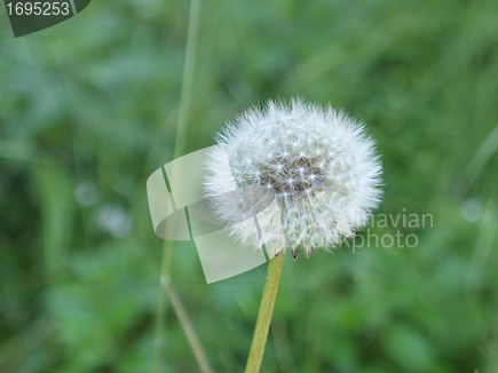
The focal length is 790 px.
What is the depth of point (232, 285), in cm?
27.7
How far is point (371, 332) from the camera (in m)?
0.276
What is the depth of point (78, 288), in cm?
27.2
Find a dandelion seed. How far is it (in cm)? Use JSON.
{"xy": [302, 159], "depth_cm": 20.0}
